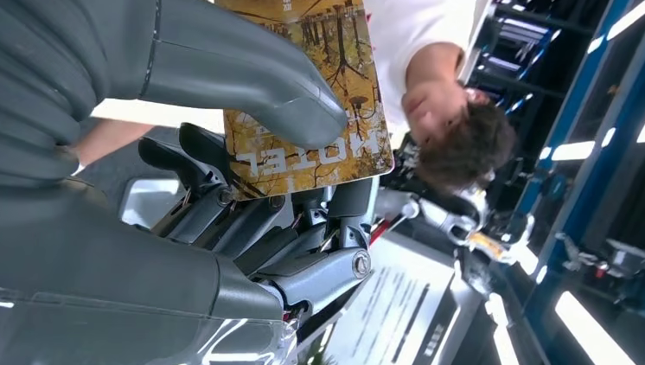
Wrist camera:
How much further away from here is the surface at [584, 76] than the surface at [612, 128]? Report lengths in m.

About 1.08 metres further away.

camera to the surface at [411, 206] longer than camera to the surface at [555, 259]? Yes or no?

No

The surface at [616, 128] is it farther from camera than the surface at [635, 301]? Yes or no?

Yes

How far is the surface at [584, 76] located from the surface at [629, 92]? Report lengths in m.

They're about 1.34 metres apart.

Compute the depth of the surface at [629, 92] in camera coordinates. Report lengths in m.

3.07 metres.

